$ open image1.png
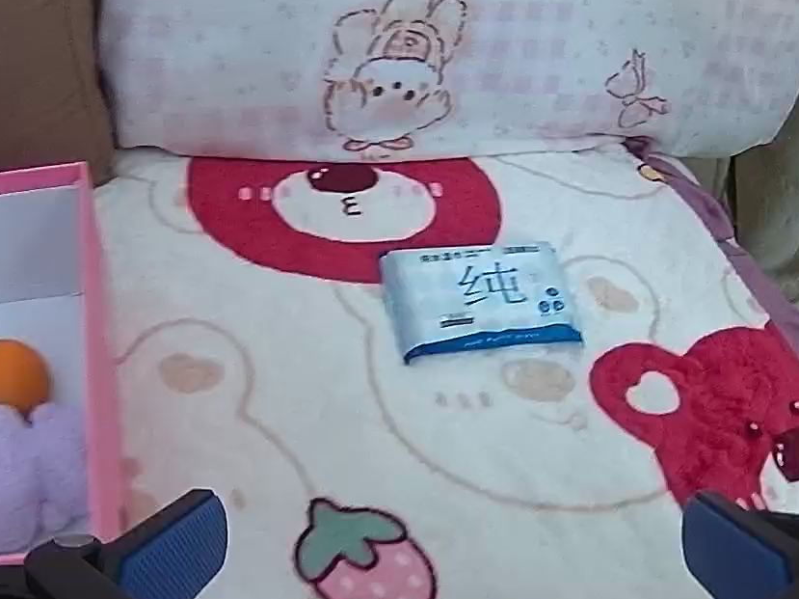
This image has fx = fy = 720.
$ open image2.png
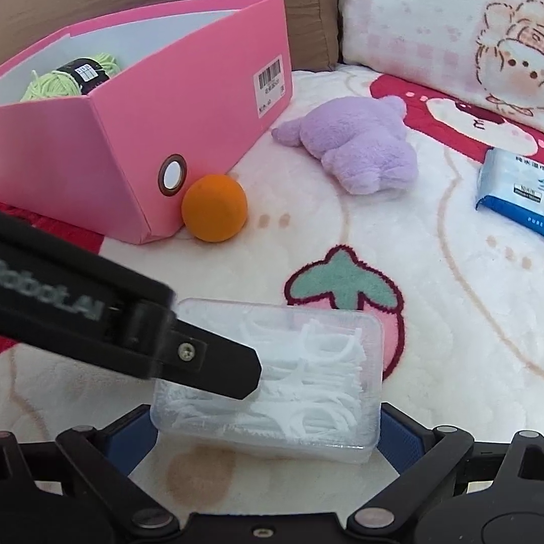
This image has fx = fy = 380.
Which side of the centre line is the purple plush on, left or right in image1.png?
left
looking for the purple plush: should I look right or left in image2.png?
right
